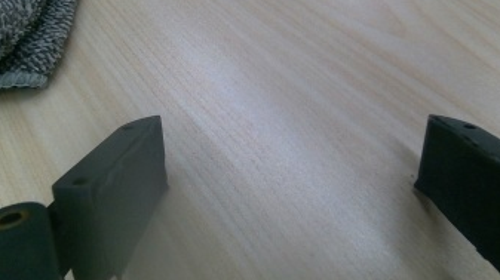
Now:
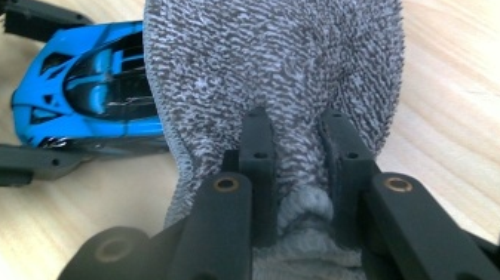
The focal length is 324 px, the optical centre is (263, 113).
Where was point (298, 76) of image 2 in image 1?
out of view
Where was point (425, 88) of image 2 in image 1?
out of view
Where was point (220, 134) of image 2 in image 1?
out of view
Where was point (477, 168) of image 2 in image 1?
out of view
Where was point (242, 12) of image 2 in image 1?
out of view
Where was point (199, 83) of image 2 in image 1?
out of view
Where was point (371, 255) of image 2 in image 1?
on the gripper
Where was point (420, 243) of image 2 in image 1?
on the gripper
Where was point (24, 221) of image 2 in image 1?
out of view
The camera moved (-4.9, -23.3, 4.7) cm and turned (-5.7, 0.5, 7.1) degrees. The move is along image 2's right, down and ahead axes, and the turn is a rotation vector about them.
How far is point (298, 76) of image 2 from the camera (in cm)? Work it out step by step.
Same point in image 1: out of view, so can't triangulate
Depth ~ 9.3 cm
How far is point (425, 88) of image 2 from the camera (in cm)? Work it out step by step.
Same point in image 1: out of view, so can't triangulate
Depth ~ 16.1 cm
